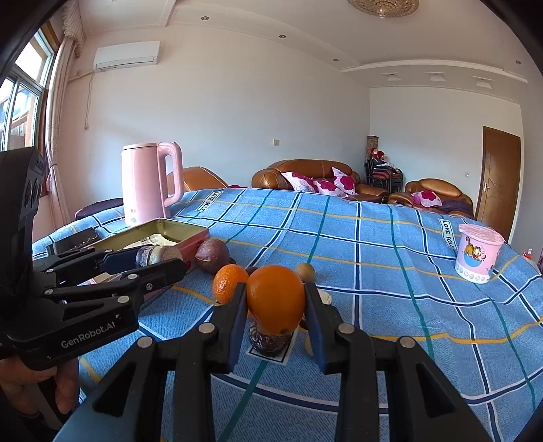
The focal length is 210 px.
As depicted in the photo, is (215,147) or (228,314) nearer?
(228,314)

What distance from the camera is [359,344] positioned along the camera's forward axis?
6.4 centimetres

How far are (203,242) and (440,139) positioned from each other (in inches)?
173.41

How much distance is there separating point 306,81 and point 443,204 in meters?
2.946

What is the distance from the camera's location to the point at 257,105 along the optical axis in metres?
2.434

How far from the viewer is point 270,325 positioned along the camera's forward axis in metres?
0.099

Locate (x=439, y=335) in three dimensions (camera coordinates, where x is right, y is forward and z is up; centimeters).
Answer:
(17.0, 14.4, -10.4)

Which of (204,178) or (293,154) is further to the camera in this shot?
(293,154)

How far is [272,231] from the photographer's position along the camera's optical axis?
41.9 cm

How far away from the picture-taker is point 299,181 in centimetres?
241.9

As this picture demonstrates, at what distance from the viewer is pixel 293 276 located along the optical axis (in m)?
0.110

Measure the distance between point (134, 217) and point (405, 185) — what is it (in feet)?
14.136

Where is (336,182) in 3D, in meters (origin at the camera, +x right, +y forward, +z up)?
(0.924, 2.943, 0.768)

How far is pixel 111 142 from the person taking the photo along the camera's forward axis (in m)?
1.593

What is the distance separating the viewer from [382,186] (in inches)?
135.87

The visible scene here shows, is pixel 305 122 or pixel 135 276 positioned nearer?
pixel 135 276

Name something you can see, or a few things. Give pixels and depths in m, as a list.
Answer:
- orange [276, 299]: 0.100 m

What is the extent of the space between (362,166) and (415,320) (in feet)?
14.633
